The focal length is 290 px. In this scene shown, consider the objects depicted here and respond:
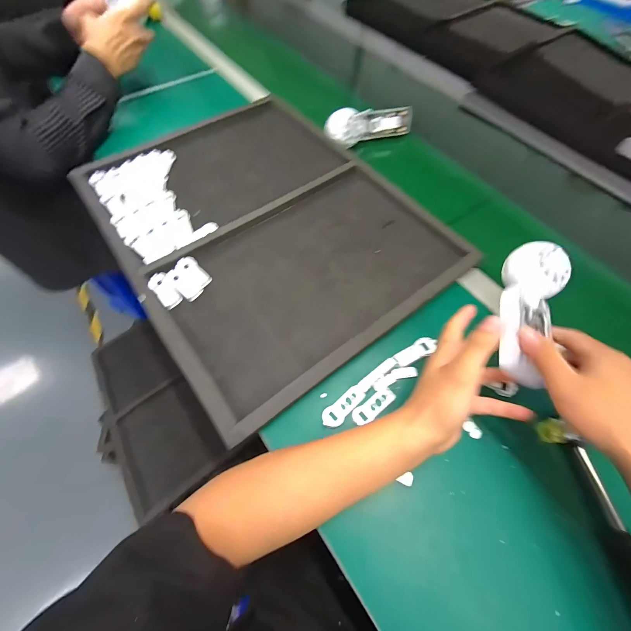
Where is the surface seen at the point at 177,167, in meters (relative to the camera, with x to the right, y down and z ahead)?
(-0.245, -0.263, 0.511)

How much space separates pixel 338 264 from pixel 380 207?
13.2 cm

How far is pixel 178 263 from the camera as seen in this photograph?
0.42m

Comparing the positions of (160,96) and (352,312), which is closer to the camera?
(352,312)

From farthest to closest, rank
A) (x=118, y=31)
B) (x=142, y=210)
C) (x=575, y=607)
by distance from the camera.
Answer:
(x=118, y=31), (x=142, y=210), (x=575, y=607)

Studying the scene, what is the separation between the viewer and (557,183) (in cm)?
65.6

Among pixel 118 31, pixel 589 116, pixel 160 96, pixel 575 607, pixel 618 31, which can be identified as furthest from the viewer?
pixel 618 31

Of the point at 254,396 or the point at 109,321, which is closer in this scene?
the point at 254,396

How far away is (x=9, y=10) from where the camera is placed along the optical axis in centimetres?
73.4

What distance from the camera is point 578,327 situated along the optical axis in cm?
58.8

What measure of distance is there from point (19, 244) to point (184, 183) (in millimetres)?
576

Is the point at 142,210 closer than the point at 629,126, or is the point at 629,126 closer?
the point at 142,210

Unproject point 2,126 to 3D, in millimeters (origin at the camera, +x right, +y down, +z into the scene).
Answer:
(-486, -293, 447)

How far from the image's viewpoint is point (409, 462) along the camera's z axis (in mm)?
263

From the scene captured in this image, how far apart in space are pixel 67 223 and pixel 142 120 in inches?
12.73

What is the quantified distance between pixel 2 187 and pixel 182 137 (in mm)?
400

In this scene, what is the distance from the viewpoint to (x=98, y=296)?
110.1 centimetres

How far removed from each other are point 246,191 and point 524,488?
57.7cm

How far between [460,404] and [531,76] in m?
0.86

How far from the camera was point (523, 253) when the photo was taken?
1.105 ft

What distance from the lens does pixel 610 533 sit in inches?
11.19

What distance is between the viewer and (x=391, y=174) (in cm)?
88.1

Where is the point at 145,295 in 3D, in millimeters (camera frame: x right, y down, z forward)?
(-229, -27, 389)
